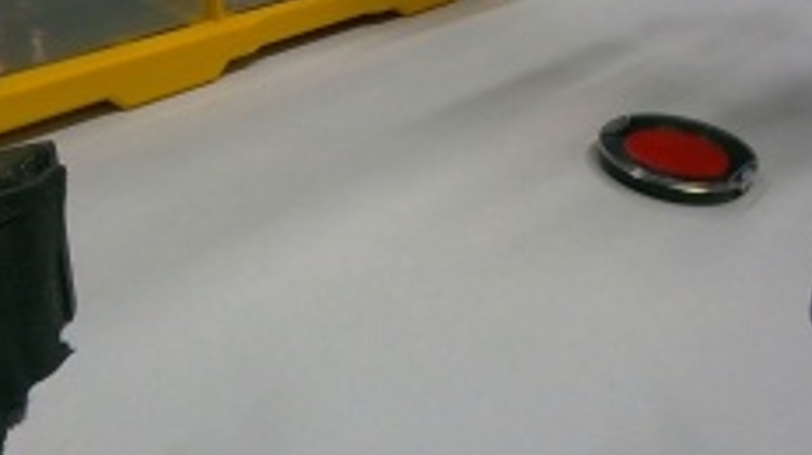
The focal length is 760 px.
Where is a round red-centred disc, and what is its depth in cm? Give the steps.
Pixel: (666, 155)
Opposite edges: (600, 159), (754, 159)
Span in the image = 754 - 600 = 154 px
Physical span ≈ 6.1 cm
Depth = focal length · physical span / span in the image = 760 · 6.1 / 154 = 30.1 cm
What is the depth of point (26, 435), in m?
0.180
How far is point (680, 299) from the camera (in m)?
0.235
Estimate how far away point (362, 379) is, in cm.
20.0
